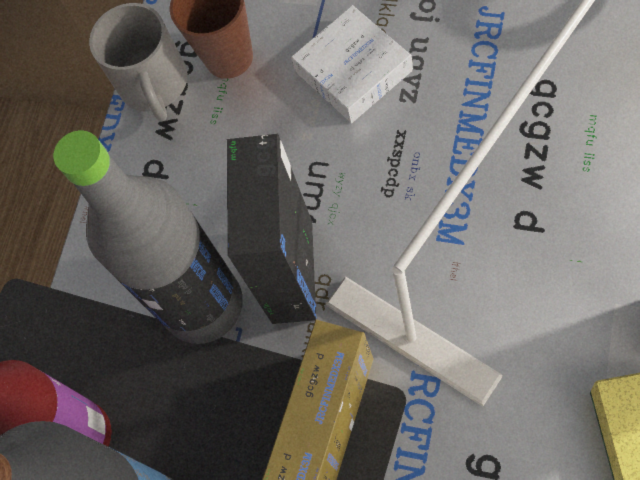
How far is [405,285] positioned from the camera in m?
0.69

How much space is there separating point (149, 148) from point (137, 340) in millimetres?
193

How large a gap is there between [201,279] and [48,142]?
1434mm

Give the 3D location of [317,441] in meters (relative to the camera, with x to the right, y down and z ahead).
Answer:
(-0.002, 0.152, 0.726)

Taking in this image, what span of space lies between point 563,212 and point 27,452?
508 millimetres

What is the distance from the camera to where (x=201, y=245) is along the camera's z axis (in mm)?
731

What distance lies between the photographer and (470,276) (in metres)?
0.84

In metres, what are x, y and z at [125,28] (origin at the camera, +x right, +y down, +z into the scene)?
(-0.189, -0.206, 0.938)

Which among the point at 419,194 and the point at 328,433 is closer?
the point at 328,433

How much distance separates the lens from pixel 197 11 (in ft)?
3.03

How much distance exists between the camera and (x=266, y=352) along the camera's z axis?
84.4cm

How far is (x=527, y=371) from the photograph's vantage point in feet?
2.64

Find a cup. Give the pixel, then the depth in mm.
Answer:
(221, 45), 889 mm

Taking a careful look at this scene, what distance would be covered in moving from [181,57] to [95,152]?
0.38 m

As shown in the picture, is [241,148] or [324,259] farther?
[324,259]

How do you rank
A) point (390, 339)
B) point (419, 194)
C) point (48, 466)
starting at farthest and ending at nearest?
point (419, 194), point (390, 339), point (48, 466)

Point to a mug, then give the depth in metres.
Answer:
[132, 45], 0.963 metres

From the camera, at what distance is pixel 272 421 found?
0.82 m

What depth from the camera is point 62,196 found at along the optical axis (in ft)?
6.63
